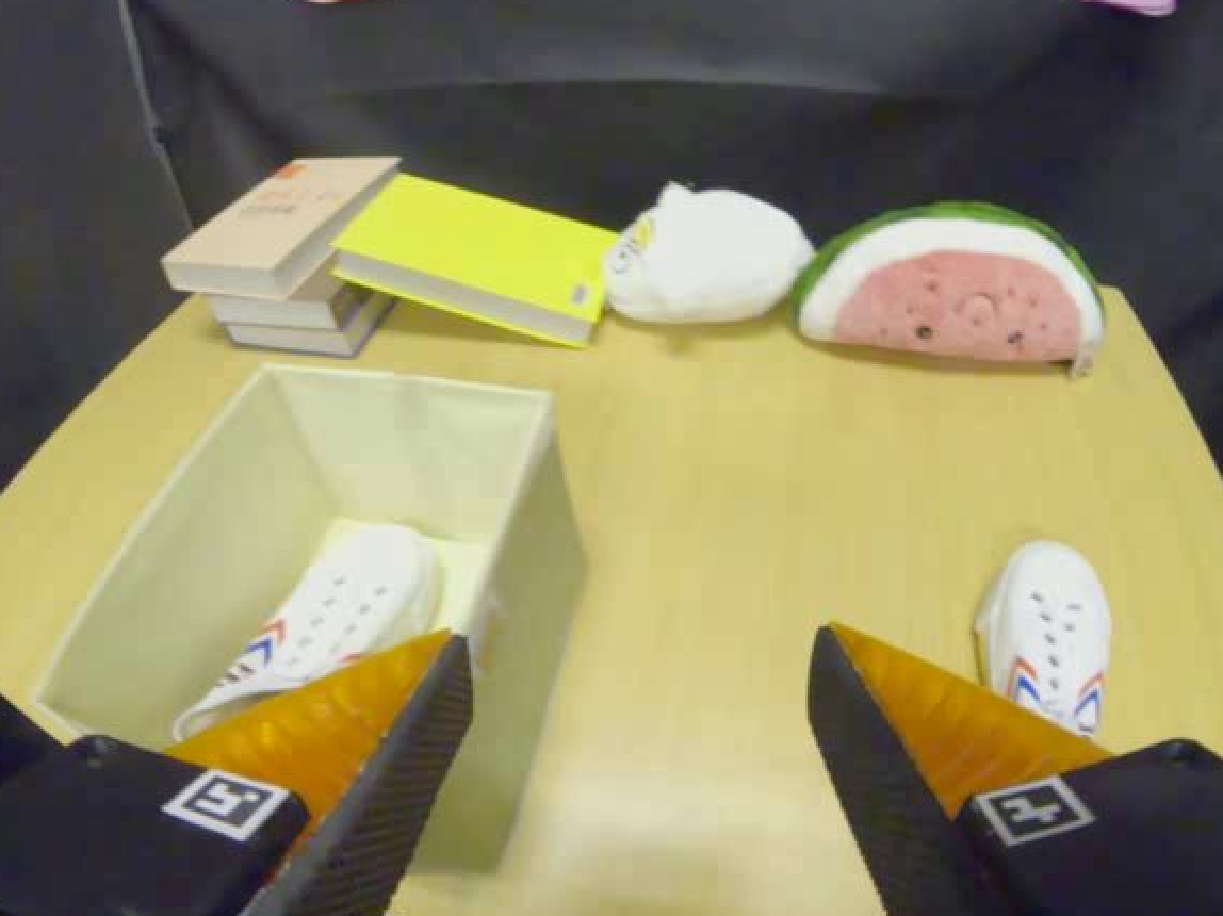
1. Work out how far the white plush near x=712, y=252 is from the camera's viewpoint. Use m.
0.610
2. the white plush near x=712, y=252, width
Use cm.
17.9
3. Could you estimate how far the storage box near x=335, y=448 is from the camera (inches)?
16.3
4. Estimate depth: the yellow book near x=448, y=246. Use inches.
25.2
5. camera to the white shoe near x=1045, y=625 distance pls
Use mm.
321
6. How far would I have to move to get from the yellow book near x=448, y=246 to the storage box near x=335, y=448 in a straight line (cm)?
29.7
